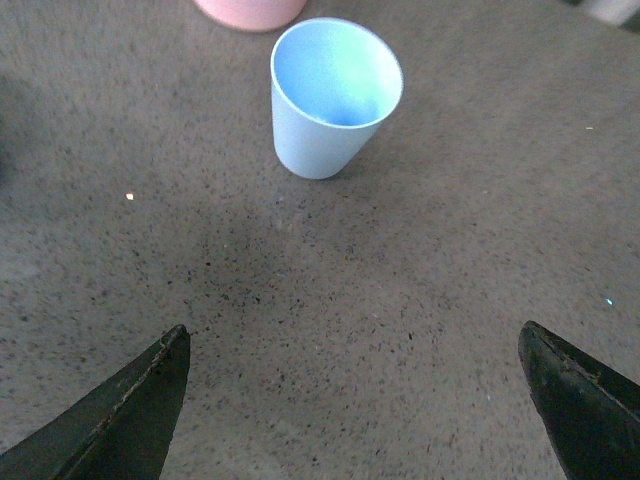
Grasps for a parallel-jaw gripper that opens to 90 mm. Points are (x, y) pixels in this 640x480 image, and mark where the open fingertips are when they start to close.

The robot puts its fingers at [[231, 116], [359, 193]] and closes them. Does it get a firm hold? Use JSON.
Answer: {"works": false, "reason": "slips"}

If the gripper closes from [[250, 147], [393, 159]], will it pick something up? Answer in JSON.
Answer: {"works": false, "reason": "slips"}

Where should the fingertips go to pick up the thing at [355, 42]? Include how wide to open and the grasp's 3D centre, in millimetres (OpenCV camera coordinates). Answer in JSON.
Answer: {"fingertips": [[260, 74], [392, 129]], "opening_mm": 90, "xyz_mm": [5, -90, 252]}

